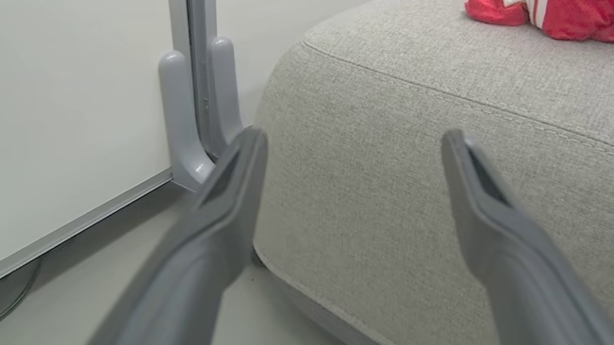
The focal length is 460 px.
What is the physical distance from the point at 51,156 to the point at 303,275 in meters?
0.304

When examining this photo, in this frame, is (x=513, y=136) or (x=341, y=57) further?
(x=341, y=57)

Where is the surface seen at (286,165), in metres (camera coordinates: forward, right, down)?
(0.394, -0.016, -0.006)

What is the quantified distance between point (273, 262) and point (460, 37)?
27.3cm

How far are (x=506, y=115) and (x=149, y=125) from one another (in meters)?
0.471

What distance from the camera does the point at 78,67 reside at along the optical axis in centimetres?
50.9

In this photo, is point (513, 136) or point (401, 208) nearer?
point (513, 136)

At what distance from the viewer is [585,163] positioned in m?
0.247

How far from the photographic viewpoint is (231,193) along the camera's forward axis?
3.55 inches

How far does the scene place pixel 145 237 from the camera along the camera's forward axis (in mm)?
682

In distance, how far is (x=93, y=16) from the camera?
1.634 feet

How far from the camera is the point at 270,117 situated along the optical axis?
40.2cm

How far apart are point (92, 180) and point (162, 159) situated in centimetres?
9.8

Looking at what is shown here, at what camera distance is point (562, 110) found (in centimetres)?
26.2

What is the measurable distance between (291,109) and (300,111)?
0.034 feet

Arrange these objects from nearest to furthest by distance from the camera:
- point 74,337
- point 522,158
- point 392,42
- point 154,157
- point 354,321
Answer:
point 522,158 < point 392,42 < point 354,321 < point 74,337 < point 154,157

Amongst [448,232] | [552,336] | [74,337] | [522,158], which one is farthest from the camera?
[74,337]

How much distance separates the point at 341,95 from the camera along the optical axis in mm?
343

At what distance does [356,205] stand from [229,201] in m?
0.271

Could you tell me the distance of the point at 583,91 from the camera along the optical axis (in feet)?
0.868

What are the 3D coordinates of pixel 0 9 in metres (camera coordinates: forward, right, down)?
(0.428, -0.273, -0.146)

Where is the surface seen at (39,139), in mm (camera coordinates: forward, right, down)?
(511, -274, -35)

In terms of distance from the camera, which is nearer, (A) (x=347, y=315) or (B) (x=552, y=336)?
(B) (x=552, y=336)
